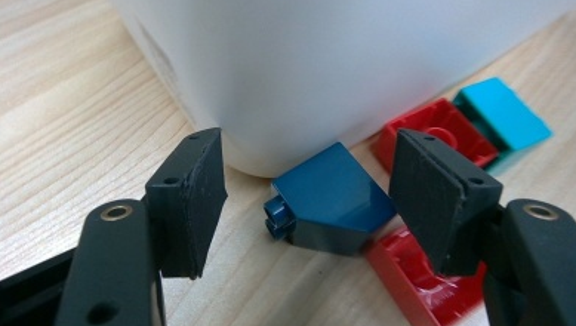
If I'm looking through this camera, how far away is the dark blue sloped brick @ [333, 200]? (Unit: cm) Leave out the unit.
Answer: 10.7
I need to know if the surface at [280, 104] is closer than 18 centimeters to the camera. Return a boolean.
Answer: true
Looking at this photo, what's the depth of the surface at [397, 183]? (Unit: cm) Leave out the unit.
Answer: 10.3
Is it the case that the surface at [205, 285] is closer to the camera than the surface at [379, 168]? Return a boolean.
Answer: true
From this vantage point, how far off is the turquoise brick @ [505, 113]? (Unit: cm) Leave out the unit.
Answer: 12.3
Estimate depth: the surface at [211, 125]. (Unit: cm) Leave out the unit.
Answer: 9.9
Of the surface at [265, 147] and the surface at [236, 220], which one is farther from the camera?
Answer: surface at [236, 220]
